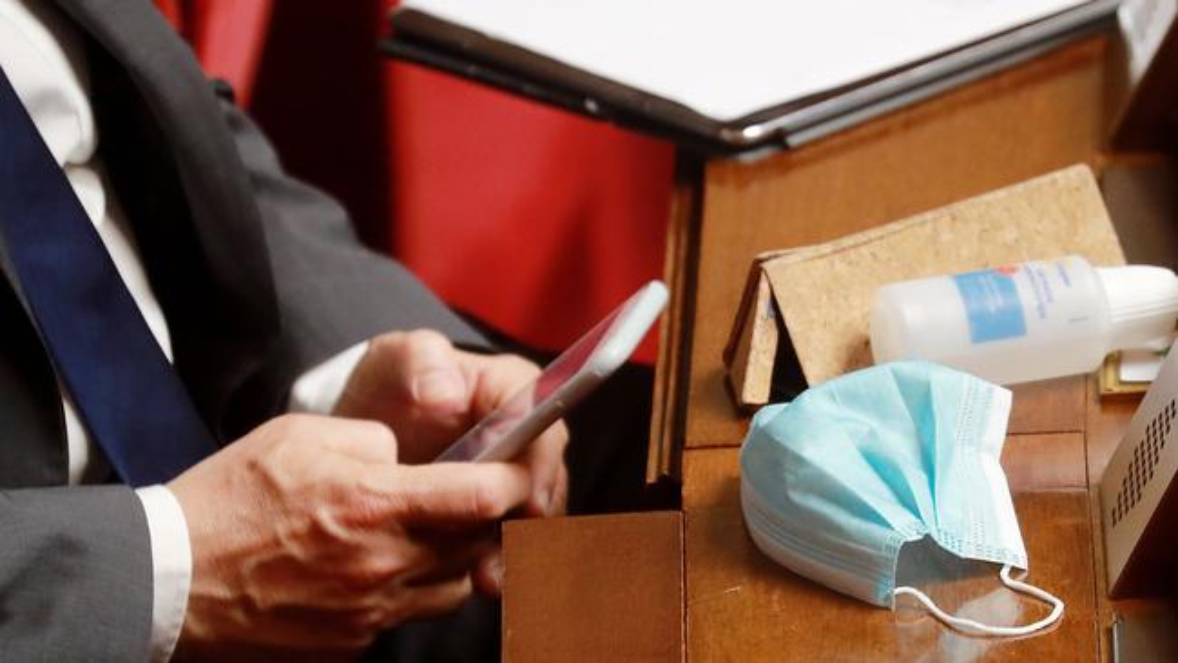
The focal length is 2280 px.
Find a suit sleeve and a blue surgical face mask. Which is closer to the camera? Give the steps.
Suit sleeve: at (327, 270), depth ≈ 152.1 cm
Blue surgical face mask: at (887, 482), depth ≈ 106.3 cm
Depths: 106.3 < 152.1
Answer: blue surgical face mask
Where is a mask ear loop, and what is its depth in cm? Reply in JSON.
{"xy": [984, 627], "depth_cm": 103.3}
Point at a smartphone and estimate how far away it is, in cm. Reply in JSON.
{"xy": [562, 383], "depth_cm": 119.5}
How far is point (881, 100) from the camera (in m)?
1.353
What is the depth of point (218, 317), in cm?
146.9
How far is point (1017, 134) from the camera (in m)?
1.324
